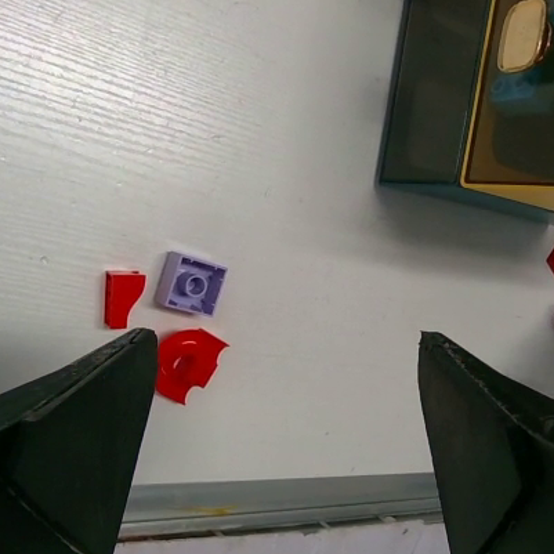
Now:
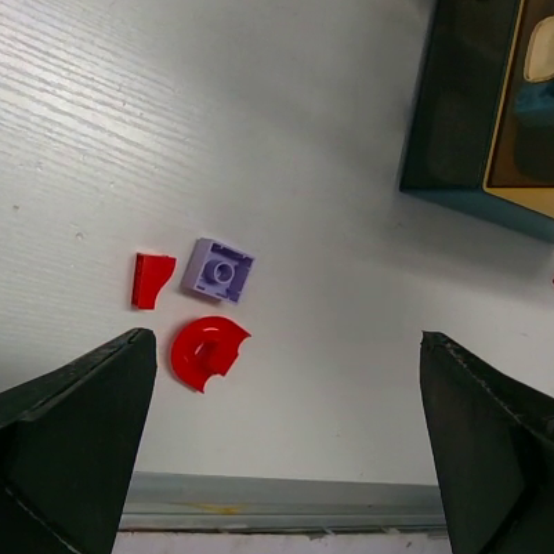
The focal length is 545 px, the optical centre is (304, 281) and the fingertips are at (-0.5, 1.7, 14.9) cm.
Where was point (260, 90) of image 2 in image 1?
[224, 92]
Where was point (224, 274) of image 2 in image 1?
[197, 287]
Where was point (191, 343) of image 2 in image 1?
[168, 357]
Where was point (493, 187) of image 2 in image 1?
[471, 182]
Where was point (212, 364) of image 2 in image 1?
[191, 376]
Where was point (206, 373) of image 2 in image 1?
[186, 385]
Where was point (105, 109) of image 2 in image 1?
[60, 127]
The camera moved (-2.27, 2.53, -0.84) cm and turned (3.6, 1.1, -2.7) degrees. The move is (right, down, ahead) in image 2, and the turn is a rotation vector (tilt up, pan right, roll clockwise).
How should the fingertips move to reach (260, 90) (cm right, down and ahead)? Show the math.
Match in image 1: (224, 92)
Lens distortion: small
With the camera's turn undone = (224, 92) rotated by (-3.6, -1.1, 2.7) degrees = (223, 125)
Disparity in x = 223 - 260 = -37 px
Pixels from centre = 223 - 304 = -81 px
Depth = (focal length * move right - pixels from centre * move ahead) / disparity = (545 * (-2.27) - (-81) * (-0.84)) / (-37) = (-1237.15 - 68.04) / (-37) = -1305.19 / (-37) = 35.3 cm
Right of the camera = (x - centre x) * depth / focal length = (260 - 304) * 35.3 / 545 = -2.8 cm
Down from the camera = (y - centre y) * depth / focal length = (90 - 281) * 35.3 / 545 = -12.4 cm
Offset = (right, down, depth) - fingertips = (-2.8, -12.4, 35.3) - (-0.5, 1.7, 14.9) = (-2.3, -14.1, 20.4) cm
If I closed now, would that point be between the fingertips? no
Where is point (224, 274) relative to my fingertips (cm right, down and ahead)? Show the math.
Match in image 1: (197, 287)
Lens distortion: small
With the camera's turn undone = (197, 287) rotated by (-3.6, -1.1, 2.7) degrees = (185, 316)
Disparity in y = 316 - 274 = 42 px
Pixels from centre = 316 - 281 = 35 px
Depth = (focal length * move down - pixels from centre * move ahead) / disparity = (545 * 2.53 - 35 * (-0.84)) / 42 = (1378.85 - (-29.4)) / 42 = 1408.25 / 42 = 33.5 cm
Right of the camera = (x - centre x) * depth / focal length = (224 - 304) * 33.5 / 545 = -4.9 cm
Down from the camera = (y - centre y) * depth / focal length = (274 - 281) * 33.5 / 545 = -0.4 cm
Offset = (right, down, depth) - fingertips = (-4.9, -0.4, 33.5) - (-0.5, 1.7, 14.9) = (-4.4, -2.1, 18.6) cm
If I closed now, would that point be between the fingertips? no
